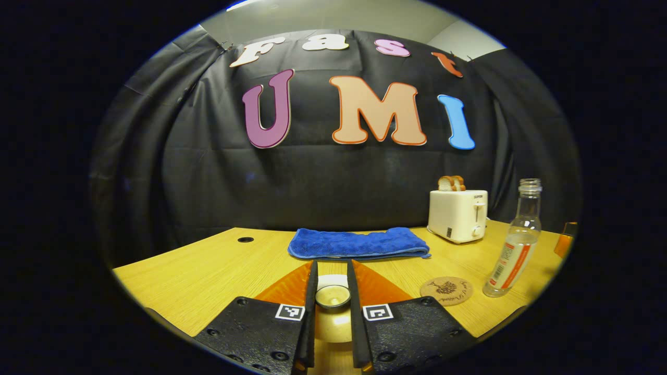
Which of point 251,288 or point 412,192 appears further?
point 412,192

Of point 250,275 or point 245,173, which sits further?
point 245,173

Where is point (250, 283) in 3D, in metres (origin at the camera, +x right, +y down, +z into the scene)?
(-0.153, 0.185, 0.227)

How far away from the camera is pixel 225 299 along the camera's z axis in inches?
6.16

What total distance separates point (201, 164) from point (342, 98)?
621 millimetres

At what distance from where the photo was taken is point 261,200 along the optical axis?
592 millimetres

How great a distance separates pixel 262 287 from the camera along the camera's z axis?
0.723 ft

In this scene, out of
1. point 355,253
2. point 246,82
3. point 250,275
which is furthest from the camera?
point 246,82

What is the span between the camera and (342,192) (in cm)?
57.2

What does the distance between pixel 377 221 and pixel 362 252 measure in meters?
0.271

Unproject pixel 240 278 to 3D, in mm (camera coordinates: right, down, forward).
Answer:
(-181, 186, 236)

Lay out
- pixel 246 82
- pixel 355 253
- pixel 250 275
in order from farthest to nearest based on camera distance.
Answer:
pixel 246 82 > pixel 355 253 > pixel 250 275

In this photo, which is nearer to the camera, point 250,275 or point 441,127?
point 250,275

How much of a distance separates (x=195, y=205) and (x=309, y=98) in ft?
2.153

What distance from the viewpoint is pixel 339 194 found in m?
0.574

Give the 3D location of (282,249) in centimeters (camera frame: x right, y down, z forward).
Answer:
(-15.1, 18.2, 42.2)

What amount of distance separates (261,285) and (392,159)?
546 mm

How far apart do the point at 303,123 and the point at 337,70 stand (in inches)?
12.06

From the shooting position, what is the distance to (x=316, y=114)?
20.74 inches

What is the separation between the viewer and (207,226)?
0.538 m

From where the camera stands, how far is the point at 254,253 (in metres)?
0.369

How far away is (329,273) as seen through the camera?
0.968ft

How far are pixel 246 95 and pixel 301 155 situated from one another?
406 millimetres
